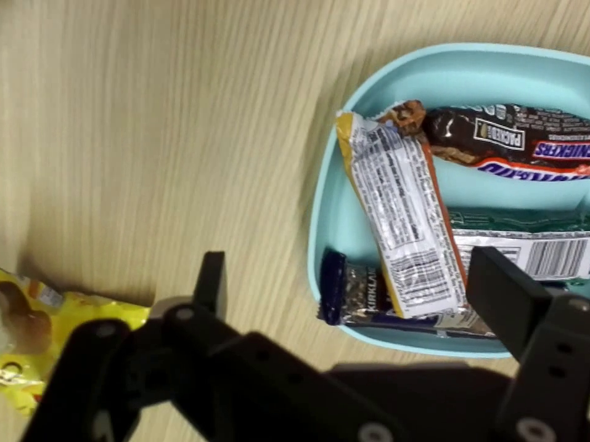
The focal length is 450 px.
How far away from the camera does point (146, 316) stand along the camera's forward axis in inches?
11.50

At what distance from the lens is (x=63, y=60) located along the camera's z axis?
244mm

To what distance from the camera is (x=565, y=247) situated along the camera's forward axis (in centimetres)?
28.0

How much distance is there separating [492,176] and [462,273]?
0.219ft

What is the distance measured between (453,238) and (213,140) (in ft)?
0.477

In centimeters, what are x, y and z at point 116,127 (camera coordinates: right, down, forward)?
(-10.5, -5.5, 26.1)

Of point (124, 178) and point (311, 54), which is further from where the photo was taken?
point (124, 178)

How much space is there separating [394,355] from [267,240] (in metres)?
0.131

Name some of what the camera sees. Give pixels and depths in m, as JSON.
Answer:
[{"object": "dark bar", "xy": [362, 292], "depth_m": 0.275}, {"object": "brown bar", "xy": [536, 138], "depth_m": 0.259}, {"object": "green-and-white bar", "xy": [551, 243], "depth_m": 0.278}, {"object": "white-labelled bar", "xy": [407, 228], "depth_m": 0.243}, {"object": "pale-blue tray", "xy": [487, 77], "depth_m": 0.257}]

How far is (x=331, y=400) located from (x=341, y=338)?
0.258 metres

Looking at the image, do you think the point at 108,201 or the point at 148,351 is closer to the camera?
the point at 148,351

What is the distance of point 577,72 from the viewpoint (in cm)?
25.0

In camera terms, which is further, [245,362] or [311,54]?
[311,54]

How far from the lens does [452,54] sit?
24.3 centimetres

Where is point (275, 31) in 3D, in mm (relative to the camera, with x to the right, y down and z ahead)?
(-11, -102, 243)

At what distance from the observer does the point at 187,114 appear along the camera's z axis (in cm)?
25.9

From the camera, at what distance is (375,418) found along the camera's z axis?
7.4 cm

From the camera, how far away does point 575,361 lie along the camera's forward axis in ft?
0.302
